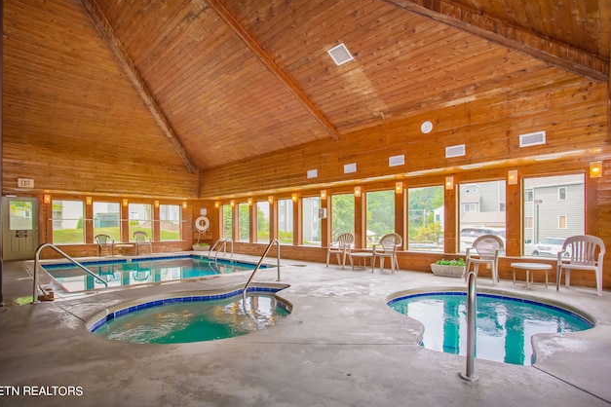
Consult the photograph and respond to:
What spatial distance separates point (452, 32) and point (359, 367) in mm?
5297

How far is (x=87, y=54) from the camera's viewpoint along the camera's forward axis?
27.5 ft

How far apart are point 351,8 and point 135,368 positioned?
586 cm

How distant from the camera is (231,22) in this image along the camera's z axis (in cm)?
680

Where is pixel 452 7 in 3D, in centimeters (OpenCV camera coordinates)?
(223, -297, 507)

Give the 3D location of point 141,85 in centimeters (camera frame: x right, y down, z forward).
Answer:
(-470, -340, 968)

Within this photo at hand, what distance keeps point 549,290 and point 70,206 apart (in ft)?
46.4

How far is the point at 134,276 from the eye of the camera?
28.4 feet

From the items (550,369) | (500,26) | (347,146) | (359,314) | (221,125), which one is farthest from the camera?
(221,125)

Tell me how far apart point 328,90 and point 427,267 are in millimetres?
4718

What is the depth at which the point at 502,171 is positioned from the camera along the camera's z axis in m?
7.00

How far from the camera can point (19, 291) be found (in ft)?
18.4

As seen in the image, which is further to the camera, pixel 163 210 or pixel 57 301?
pixel 163 210

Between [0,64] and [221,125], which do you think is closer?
[0,64]

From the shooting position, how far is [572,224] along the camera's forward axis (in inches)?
246

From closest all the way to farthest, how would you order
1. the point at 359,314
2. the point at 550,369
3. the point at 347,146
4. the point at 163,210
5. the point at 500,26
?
the point at 550,369
the point at 359,314
the point at 500,26
the point at 347,146
the point at 163,210

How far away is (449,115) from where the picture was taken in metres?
6.81

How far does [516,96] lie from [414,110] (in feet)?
6.23

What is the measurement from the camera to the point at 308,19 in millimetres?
6130

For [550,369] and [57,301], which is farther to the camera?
[57,301]

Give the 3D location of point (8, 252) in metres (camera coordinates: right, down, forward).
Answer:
(-9.43, 1.56, 10.73)

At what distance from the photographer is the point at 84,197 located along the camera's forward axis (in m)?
12.2

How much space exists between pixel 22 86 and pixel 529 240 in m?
12.4
